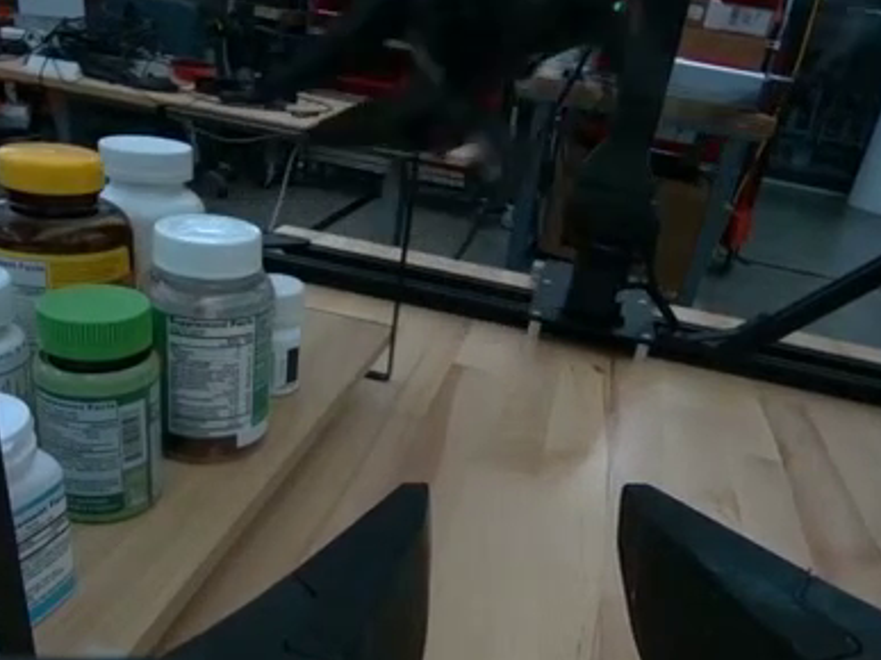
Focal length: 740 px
**Question:** To close the horizontal gap between the green cap @ (96,324) and the gripper by moving only the gripper, should it be shifted right or left?
**Answer:** left

**Question:** Scanning the photo from top to bottom, which of the green cap @ (96,324) or the yellow cap @ (48,167) would you reach first?
**Answer:** the yellow cap

**Question:** Splitting the photo down the middle, which half would be safe to throw away if the yellow cap @ (48,167) is needed, right or left?
**Answer:** right

